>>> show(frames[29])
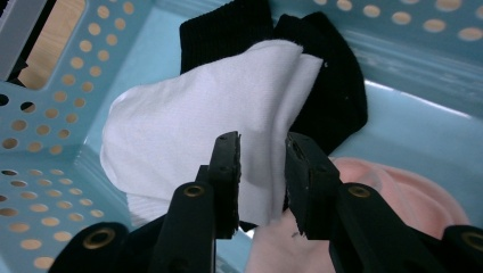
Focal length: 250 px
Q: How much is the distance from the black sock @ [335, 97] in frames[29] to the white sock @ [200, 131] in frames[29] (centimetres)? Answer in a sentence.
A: The straight-line distance between the black sock @ [335, 97] in frames[29] and the white sock @ [200, 131] in frames[29] is 7.2 cm.
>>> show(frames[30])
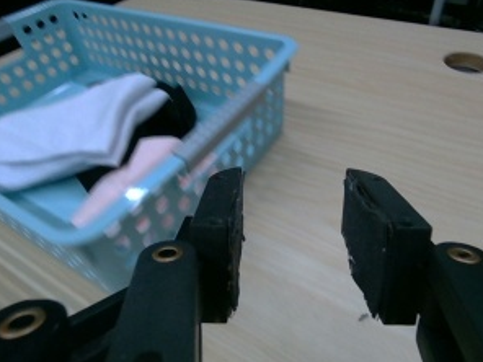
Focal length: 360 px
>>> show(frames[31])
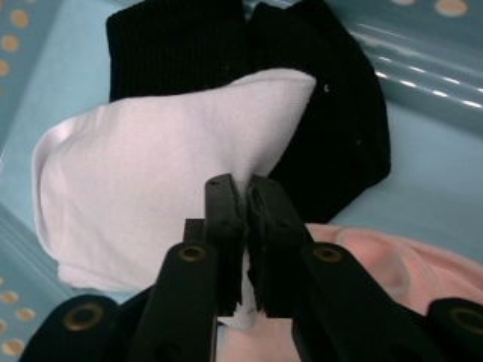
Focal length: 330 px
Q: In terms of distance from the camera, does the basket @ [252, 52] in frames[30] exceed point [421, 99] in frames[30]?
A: no
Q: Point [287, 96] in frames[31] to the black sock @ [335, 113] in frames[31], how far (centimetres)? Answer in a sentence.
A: Point [287, 96] in frames[31] and the black sock @ [335, 113] in frames[31] are 2.8 cm apart.
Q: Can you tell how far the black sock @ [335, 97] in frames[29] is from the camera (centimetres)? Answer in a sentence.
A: In camera coordinates, the black sock @ [335, 97] in frames[29] has a depth of 12.9 cm.
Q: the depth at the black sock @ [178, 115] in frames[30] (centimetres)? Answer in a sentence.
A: The photo places the black sock @ [178, 115] in frames[30] at a depth of 30.9 cm.
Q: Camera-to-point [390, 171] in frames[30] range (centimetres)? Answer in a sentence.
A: Point [390, 171] in frames[30] has a depth from the camera of 27.1 cm.
